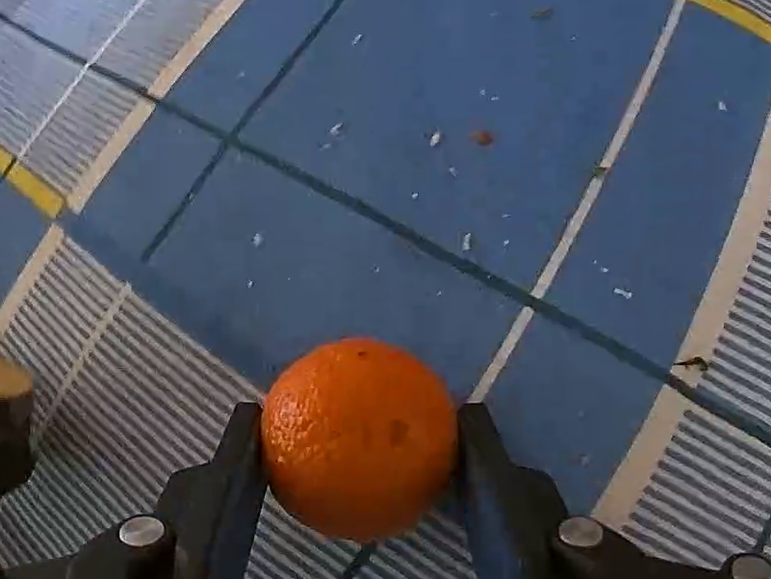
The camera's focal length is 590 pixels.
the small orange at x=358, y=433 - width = 4 cm
